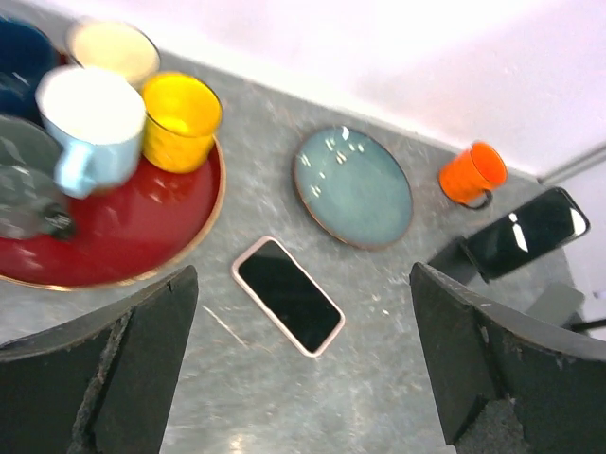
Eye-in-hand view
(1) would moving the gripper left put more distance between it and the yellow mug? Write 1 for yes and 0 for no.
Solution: 0
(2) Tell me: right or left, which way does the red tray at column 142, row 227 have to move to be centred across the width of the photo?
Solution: right
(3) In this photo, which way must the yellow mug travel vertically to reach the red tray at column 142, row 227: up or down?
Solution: down
